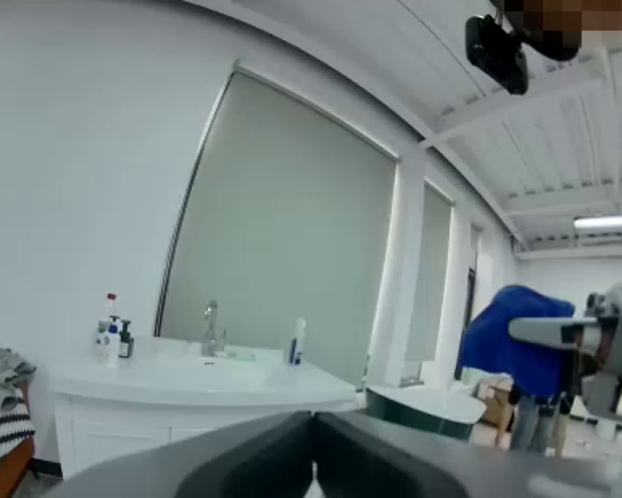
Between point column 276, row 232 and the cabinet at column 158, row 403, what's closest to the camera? The cabinet at column 158, row 403.
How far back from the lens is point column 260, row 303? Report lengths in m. Close to 1.39m.
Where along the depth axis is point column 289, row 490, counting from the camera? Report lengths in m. 0.06m, roughly.
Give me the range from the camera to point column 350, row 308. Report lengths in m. Approximately 1.76m.
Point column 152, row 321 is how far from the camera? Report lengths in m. I'd say 0.95m.
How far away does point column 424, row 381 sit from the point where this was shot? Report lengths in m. 2.29m, roughly.
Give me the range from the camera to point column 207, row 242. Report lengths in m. It's about 1.28m away.
